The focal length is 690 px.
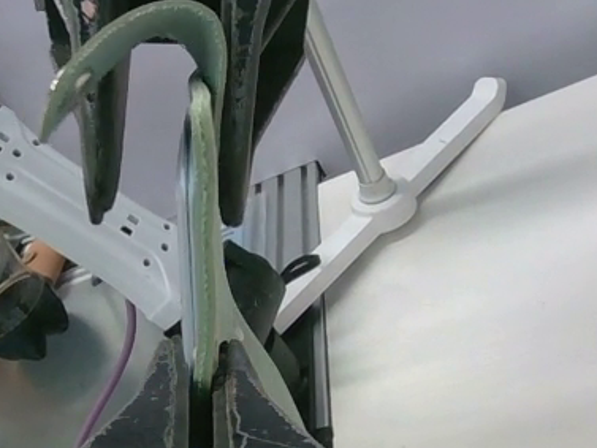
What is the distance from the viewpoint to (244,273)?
1.644 feet

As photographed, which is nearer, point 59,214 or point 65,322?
point 59,214

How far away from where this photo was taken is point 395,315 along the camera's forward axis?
0.60 m

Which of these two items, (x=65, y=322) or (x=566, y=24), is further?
(x=65, y=322)

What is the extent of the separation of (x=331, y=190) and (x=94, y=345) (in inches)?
12.48

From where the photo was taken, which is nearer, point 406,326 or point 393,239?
point 406,326

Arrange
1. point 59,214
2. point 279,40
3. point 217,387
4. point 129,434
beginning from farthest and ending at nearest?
point 59,214 → point 279,40 → point 217,387 → point 129,434

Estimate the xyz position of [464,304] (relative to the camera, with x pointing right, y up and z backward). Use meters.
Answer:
(0.133, -0.067, -0.574)

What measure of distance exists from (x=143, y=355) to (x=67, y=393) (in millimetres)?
100

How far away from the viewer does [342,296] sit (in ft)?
2.10

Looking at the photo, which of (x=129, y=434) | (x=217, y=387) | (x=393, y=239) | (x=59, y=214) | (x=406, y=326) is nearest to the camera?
(x=129, y=434)

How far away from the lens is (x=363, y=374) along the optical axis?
0.56 metres

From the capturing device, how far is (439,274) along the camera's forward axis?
611 mm

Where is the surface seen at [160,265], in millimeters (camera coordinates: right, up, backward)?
(-97, -29, -471)

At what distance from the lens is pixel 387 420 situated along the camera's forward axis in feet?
1.72

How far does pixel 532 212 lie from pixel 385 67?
230 mm

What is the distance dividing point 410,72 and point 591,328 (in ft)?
1.14

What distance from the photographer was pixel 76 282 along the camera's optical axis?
2.816 ft

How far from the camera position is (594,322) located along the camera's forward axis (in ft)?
1.69

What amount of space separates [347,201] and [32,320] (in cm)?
37.8

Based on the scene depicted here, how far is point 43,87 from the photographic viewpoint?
74.4cm

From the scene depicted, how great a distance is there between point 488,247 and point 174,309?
0.28 meters

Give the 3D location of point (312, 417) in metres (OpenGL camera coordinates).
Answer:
(0.010, -0.158, -0.554)
